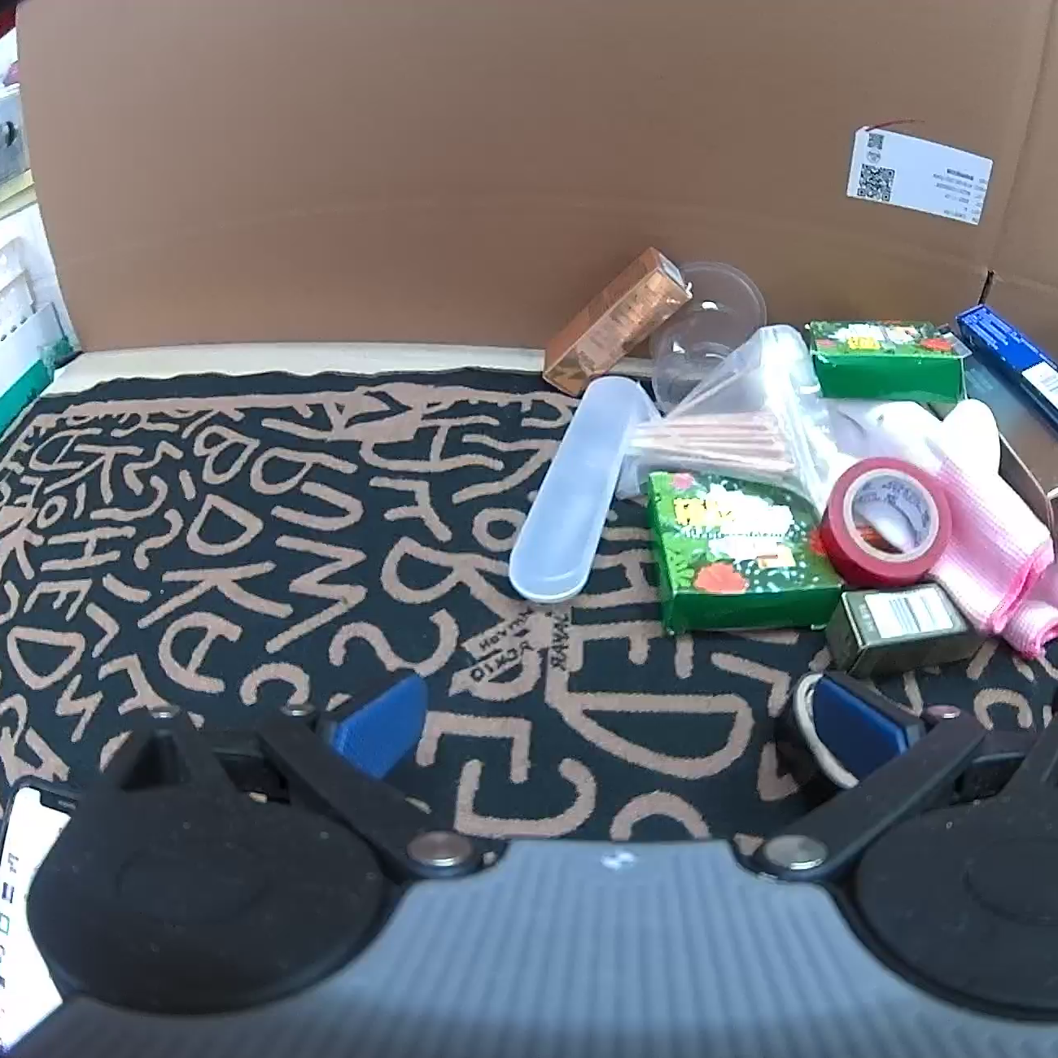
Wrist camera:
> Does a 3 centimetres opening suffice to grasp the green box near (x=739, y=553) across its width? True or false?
False.
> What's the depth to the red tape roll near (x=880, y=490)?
20.8 centimetres.
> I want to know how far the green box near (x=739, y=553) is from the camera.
20.3 centimetres.
